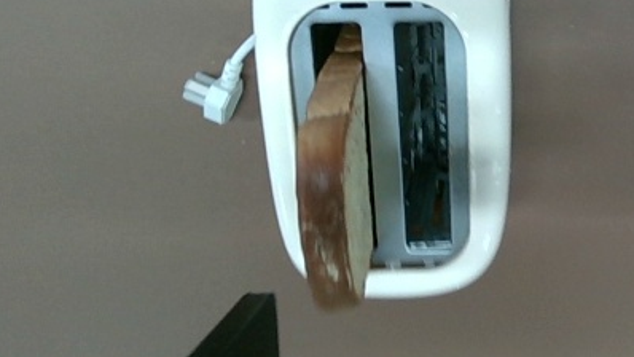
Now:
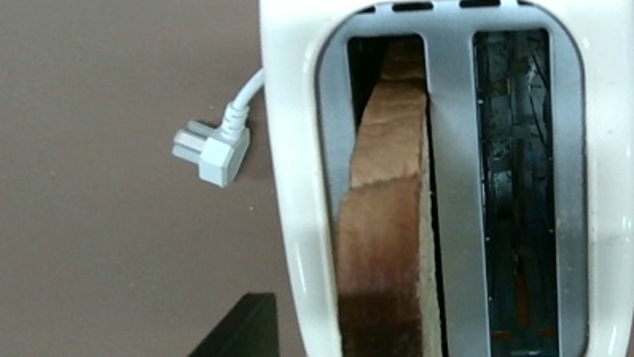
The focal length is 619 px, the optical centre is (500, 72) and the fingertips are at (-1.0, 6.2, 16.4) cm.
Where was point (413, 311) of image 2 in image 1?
[337, 186]
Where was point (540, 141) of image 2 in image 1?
[440, 96]
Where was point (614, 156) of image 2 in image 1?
[486, 111]
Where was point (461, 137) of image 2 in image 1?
[385, 92]
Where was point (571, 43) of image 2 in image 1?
[457, 34]
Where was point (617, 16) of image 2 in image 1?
[489, 18]
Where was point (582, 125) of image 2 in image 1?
[465, 88]
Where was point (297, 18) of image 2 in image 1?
[277, 9]
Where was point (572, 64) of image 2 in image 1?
[459, 47]
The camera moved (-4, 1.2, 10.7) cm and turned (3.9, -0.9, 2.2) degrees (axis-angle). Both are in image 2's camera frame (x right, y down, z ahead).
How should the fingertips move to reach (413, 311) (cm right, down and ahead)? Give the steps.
Same point in image 1: (337, 186)
Lens distortion: small
Without the rotation = (337, 186) rotated by (-3.9, 0.9, -2.2) degrees = (350, 236)
Parallax in y = 236 − 311 = -75 px
Pixels from centre = 236 − 72 = 164 px
Depth = (focal length × move down − pixels from centre × move ahead) / parallax = (619 × 1.2 − 164 × 10.7) / (-75) = (742.8 − 1754.8) / (-75) = -1012 / (-75) = 13.5 cm
Right of the camera = (x − centre x) × depth / focal length = (413 − 500) × 13.5 / 619 = -1.9 cm
Down from the camera = (y − centre y) × depth / focal length = (311 − 72) × 13.5 / 619 = 5.2 cm
Offset = (right, down, depth) − fingertips = (-1.9, 5.2, 13.5) − (-1.0, 6.2, 16.4) = (-0.9, -1.0, -2.9) cm
Is that point where the fingertips would close? maybe
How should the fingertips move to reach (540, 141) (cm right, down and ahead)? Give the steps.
Same point in image 1: (440, 96)
Lens distortion: small
Without the rotation = (440, 96) rotated by (-3.9, 0.9, -2.2) degrees = (451, 140)
Parallax in x = 451 − 540 = -89 px
Pixels from centre = 451 − 500 = -49 px
Depth = (focal length × move right − pixels from centre × move ahead) / parallax = (619 × (-4) − (-49) × 10.7) / (-89) = (-2476 − (-524.3)) / (-89) = -1951.7 / (-89) = 21.9 cm
Right of the camera = (x − centre x) × depth / focal length = (540 − 500) × 21.9 / 619 = 1.4 cm
Down from the camera = (y − centre y) × depth / focal length = (141 − 72) × 21.9 / 619 = 2.4 cm
Offset = (right, down, depth) − fingertips = (1.4, 2.4, 21.9) − (-1.0, 6.2, 16.4) = (2.4, -3.8, 5.5) cm
Is that point where the fingertips would close? no
